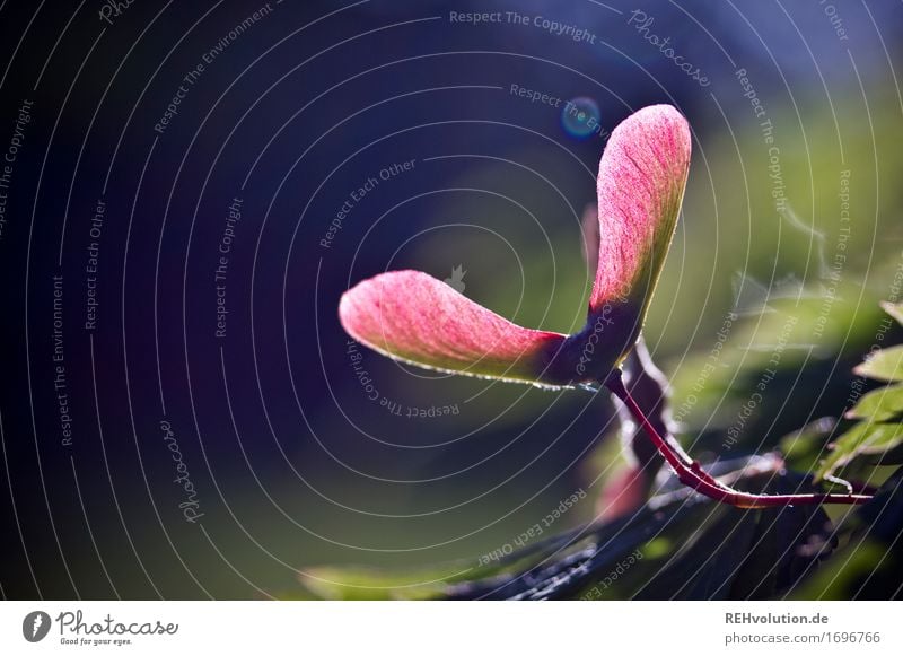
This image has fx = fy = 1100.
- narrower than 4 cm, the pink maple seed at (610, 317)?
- Yep
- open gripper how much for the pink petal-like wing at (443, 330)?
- Just about 0.5 cm.
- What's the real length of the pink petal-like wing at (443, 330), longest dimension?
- Estimated 1.4 cm.
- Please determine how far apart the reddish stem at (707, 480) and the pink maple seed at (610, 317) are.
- I'd say 1.5 cm.
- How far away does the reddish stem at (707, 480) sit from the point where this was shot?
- Estimated at 8.0 cm.
